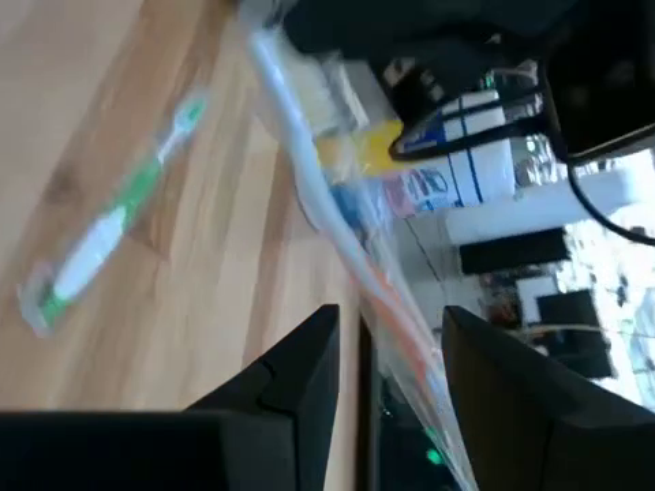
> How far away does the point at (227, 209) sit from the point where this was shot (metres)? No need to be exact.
I'd say 0.35 metres.
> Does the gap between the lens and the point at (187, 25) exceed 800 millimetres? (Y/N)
N
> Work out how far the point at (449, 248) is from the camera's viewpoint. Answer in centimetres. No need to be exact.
It's about 623 centimetres away.
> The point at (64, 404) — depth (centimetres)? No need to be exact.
It's about 21 centimetres away.
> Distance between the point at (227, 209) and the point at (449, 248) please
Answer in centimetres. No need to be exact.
It's about 615 centimetres.
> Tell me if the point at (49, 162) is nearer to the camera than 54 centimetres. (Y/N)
Y
